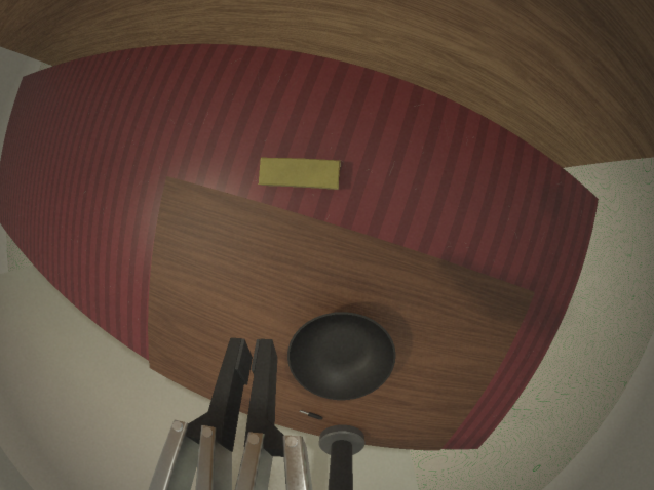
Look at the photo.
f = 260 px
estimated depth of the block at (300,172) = 12.7 inches
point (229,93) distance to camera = 13.2 inches
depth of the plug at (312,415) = 15.6 inches
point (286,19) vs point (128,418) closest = Point (286,19)
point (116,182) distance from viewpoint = 14.4 inches
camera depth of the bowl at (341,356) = 14.9 inches
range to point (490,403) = 15.2 inches
